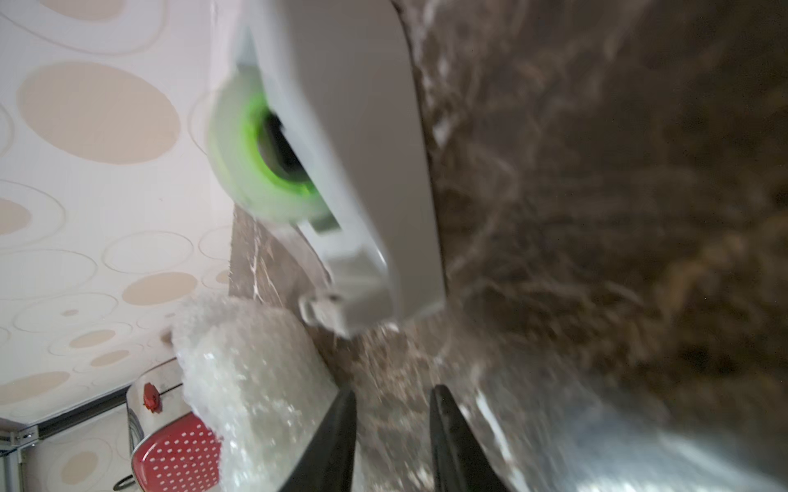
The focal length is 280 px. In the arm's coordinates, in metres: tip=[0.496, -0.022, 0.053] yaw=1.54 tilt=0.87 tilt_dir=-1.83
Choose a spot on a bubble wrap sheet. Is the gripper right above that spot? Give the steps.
Bubble wrap sheet: pixel (258, 385)
Where the gripper would land: (456, 356)
Gap right in the image ≈ -0.096 m
Gap up in the image ≈ -0.047 m
Image right, in the arm's axes = (cos(yaw), sin(yaw)) = (cos(1.54), sin(1.54)) = (0.031, 1.000)
Image up, in the arm's axes = (-sin(yaw), cos(yaw)) = (-1.000, 0.031)
Move = gap right × image right + gap up × image up = -0.096 × (0.031, 1.000) + (-0.047) × (-1.000, 0.031) = (0.044, -0.097) m
Goal = tip + move = (0.496, -0.022) + (0.044, -0.097) = (0.540, -0.119) m
Distance to move = √(0.044² + (-0.097)²) = 0.107 m
Lined up (within 0.02 m)? 0.107 ≥ 0.02, so no
